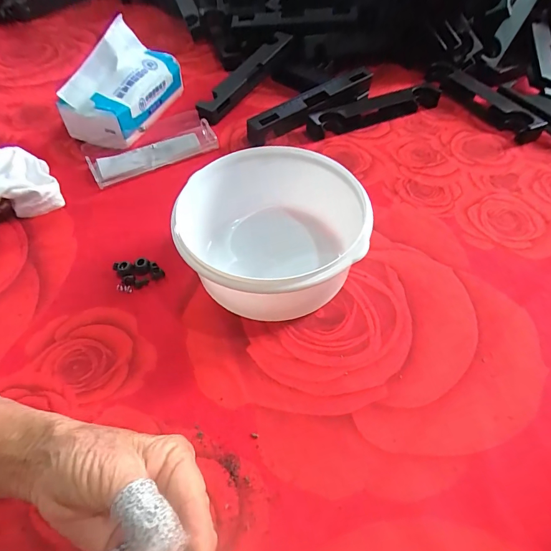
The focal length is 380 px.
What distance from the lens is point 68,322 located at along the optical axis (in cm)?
33.5

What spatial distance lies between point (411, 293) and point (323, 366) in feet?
0.365

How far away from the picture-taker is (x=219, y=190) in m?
0.367

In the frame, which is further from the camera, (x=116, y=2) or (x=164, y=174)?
(x=116, y=2)

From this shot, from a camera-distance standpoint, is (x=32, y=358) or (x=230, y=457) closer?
(x=230, y=457)

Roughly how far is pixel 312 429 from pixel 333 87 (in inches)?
16.51

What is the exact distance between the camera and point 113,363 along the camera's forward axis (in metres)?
0.317

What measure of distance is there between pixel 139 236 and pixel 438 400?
318 millimetres

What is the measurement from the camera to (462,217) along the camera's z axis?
400 mm

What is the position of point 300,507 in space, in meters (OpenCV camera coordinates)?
(0.017, 0.155, 0.251)

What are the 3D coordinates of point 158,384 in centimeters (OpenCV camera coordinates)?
(-9.6, 8.9, 30.9)

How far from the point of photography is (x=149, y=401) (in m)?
0.299

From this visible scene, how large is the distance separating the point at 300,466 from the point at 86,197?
0.367 metres

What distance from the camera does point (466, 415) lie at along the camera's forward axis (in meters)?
0.280

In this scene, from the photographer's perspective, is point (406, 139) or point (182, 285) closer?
point (182, 285)

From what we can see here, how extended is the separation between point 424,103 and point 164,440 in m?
0.518

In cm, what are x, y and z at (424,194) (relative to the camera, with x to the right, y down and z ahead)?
(16.7, -9.1, 42.2)

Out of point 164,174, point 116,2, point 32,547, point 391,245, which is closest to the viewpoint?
point 32,547

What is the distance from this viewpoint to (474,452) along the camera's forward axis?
0.265 meters

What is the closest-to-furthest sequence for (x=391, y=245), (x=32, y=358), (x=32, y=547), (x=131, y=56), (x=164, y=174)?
(x=32, y=547) < (x=32, y=358) < (x=391, y=245) < (x=164, y=174) < (x=131, y=56)

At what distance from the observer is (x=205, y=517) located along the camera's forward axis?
0.196 m

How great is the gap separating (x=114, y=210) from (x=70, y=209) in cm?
5.8

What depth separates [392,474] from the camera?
0.851ft
